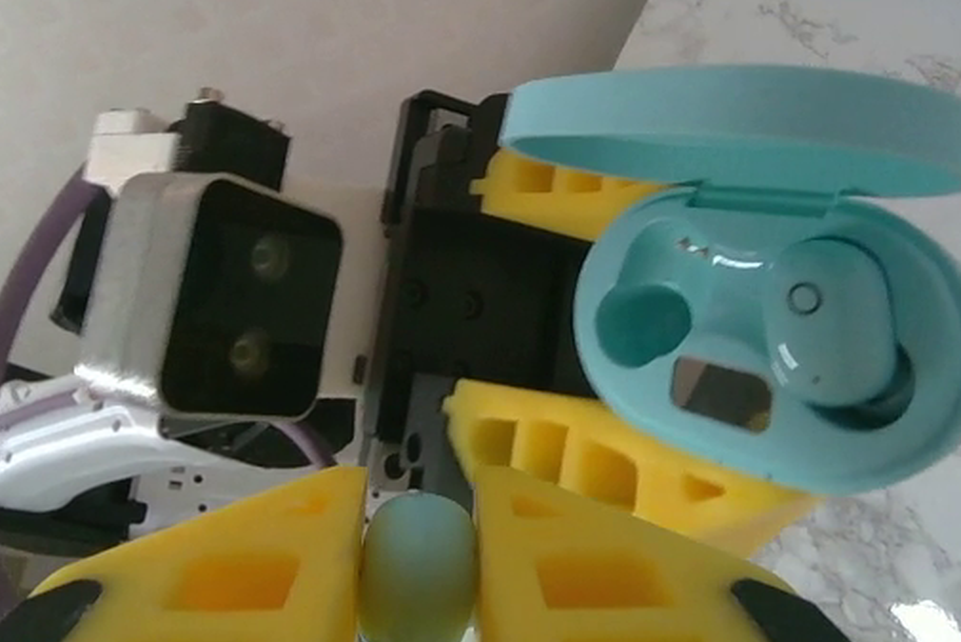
Query: Which way, right or left, should the view swing so the shot moves off the small teal rounded plastic earbud at (830, 336) and onto the glossy pale teal oval earbud at (421, 545)?
Result: Left.
Query: To tow the charging case at (684, 132) further from the centre of the photo, which side of it should the rope be tied to, right or left?
Result: Right.
Query: Treating the picture as a map oriented with south at the top, which is further south: the glossy pale teal oval earbud at (421, 545) or the small teal rounded plastic earbud at (830, 336)?
Result: The small teal rounded plastic earbud.
Query: Seen from the camera, does reaching the glossy pale teal oval earbud at (421, 545) from its left put the hand between the small teal rounded plastic earbud at (830, 336) and the glossy pale teal oval earbud at (421, 545)?
Result: No.
